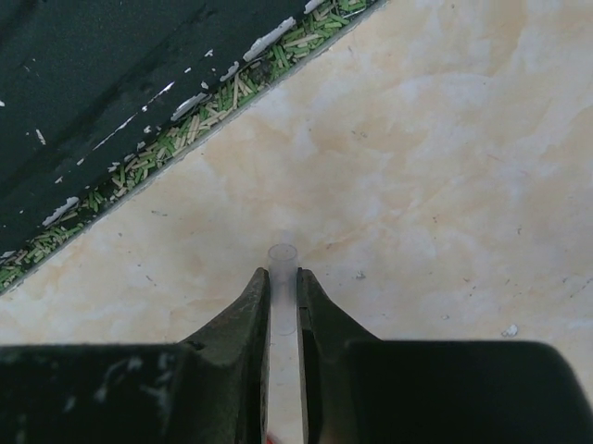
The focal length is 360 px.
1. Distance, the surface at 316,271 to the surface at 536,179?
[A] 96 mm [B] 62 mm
A
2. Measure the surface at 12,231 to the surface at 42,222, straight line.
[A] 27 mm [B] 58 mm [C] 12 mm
C
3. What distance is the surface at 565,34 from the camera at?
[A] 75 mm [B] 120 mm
B
